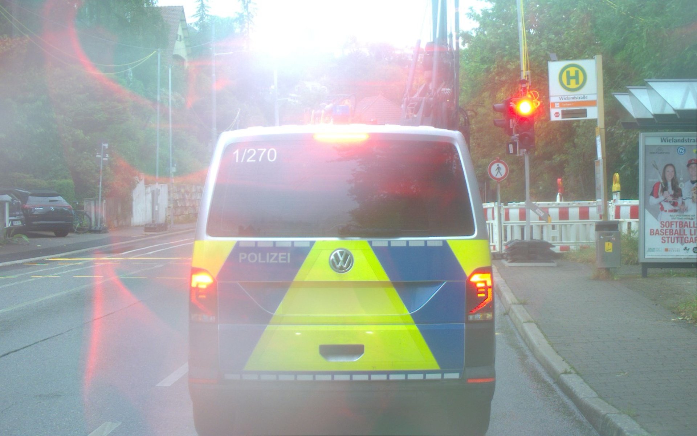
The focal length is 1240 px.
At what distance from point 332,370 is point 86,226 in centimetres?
3423

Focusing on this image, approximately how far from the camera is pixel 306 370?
6.98 metres

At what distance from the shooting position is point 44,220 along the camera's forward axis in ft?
119

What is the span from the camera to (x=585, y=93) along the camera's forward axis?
19.1 m

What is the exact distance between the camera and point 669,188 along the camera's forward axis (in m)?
19.0

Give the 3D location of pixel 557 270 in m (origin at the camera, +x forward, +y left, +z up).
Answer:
(21.38, -3.62, -0.96)

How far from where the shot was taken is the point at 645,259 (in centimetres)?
2211

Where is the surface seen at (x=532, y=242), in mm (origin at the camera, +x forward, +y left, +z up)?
(22196, -3318, -509)

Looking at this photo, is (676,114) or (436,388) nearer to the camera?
(436,388)

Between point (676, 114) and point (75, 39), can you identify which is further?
point (75, 39)

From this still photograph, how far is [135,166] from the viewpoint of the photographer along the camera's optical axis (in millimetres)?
43900

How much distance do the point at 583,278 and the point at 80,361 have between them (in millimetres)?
10156

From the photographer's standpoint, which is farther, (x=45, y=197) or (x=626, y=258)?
(x=45, y=197)

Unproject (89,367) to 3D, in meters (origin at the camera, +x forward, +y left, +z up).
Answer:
(10.99, 2.27, -1.35)

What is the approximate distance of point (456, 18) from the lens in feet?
190

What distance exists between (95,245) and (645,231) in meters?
15.2

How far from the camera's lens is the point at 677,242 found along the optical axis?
749 inches

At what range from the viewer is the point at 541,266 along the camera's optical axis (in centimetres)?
2210

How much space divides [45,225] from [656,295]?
77.5 feet

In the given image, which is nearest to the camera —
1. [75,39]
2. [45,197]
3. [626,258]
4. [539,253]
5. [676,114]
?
[676,114]

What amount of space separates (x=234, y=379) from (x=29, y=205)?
29215 millimetres

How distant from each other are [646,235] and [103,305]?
10.9 meters

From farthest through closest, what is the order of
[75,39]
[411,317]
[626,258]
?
[75,39] > [626,258] > [411,317]
